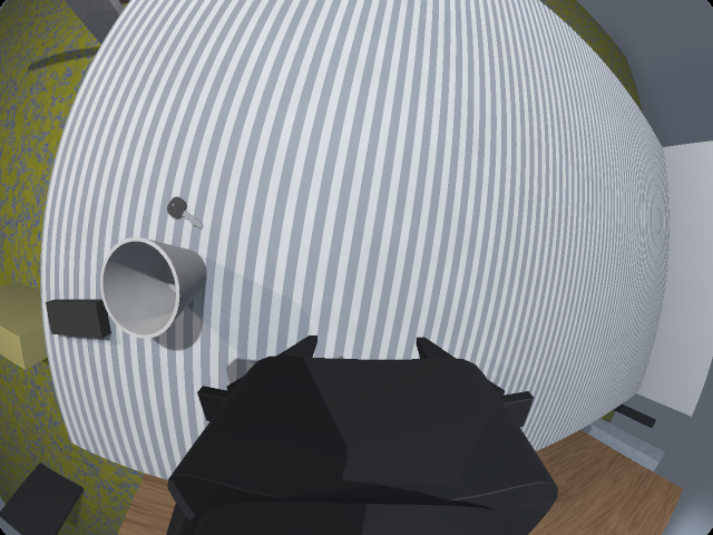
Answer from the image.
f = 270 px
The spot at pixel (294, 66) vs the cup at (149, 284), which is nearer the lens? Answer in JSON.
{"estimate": "cup at (149, 284)"}
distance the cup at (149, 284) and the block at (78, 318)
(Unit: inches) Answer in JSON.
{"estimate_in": 5.6}
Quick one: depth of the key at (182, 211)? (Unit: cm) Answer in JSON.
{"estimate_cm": 25.6}
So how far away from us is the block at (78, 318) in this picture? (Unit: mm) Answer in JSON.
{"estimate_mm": 210}
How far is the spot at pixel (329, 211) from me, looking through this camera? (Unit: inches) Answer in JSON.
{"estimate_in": 11.8}
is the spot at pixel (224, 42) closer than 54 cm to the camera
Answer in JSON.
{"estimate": true}
